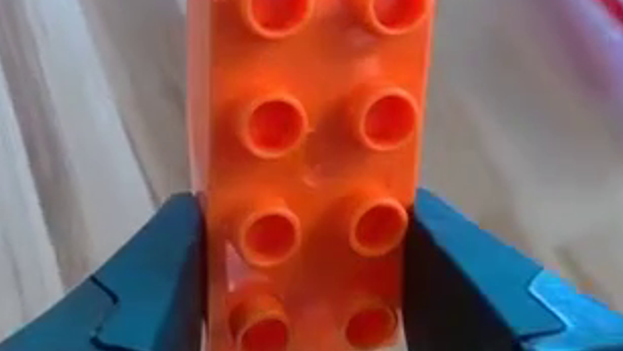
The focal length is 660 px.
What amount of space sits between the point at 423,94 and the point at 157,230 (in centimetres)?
4.1

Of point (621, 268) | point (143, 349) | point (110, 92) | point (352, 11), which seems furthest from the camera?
point (110, 92)

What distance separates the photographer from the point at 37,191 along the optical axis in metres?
0.27

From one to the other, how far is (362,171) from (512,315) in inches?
1.24

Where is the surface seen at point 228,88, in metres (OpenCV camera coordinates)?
(-0.011, -0.012, 0.087)

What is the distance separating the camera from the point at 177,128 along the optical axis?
0.28 m

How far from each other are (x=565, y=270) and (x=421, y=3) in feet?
0.63

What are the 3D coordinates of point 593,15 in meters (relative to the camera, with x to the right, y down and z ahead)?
(0.120, -0.070, 0.293)

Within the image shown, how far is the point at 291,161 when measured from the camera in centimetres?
9.2

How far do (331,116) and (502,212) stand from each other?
0.615 ft

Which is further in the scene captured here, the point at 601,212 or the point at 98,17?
the point at 98,17

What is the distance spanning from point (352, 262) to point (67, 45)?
9.38 inches

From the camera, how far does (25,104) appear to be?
0.925ft

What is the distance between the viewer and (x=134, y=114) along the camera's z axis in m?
0.28

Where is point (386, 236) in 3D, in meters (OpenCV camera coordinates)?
(0.010, 0.008, 0.097)

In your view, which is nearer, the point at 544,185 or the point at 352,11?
the point at 352,11

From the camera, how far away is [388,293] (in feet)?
0.34

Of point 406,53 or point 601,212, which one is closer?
point 406,53

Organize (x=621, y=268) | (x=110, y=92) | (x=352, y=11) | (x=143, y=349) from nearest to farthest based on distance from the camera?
(x=143, y=349) → (x=352, y=11) → (x=621, y=268) → (x=110, y=92)

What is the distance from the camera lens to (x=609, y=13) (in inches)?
10.02

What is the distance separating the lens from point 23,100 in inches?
11.13

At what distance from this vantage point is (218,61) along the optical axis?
0.09 m

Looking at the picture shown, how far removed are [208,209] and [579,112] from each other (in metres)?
0.22
